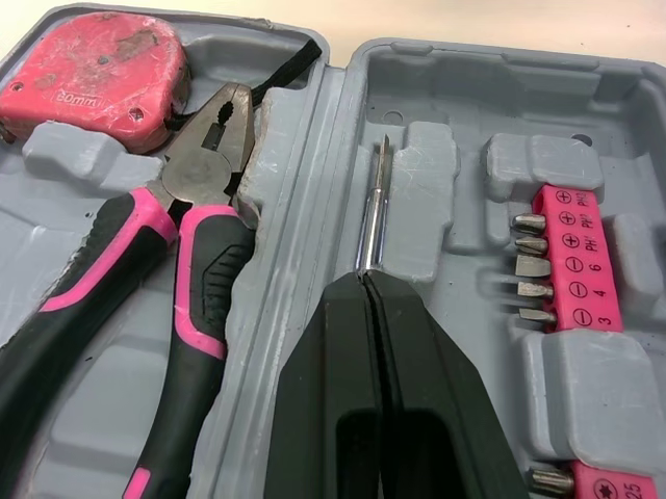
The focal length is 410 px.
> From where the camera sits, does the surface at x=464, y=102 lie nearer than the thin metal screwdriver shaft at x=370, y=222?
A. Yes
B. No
B
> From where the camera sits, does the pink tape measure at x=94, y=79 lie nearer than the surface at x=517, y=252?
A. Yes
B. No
B
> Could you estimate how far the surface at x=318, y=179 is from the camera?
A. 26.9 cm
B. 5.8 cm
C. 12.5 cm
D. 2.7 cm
C
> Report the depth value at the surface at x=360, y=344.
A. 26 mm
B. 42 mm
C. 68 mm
C
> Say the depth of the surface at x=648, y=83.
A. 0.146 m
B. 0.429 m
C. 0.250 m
A
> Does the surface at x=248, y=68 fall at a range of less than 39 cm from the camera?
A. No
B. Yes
B
